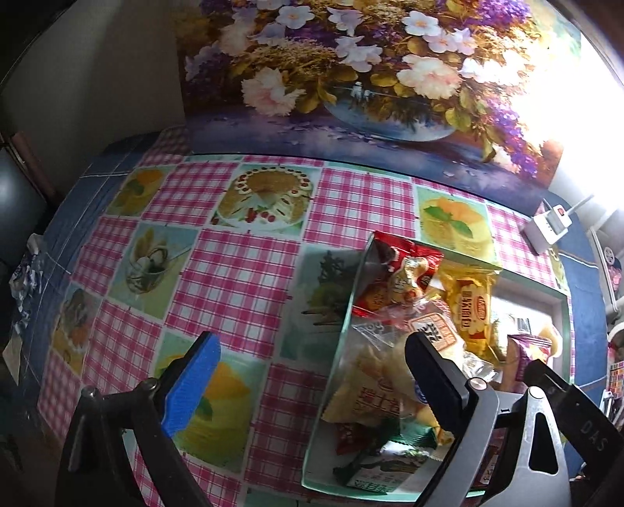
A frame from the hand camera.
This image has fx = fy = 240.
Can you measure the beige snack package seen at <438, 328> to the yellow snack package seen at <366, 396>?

It comes to 6.8 cm.

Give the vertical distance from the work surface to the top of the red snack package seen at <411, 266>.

Its top is 5.0 cm up.

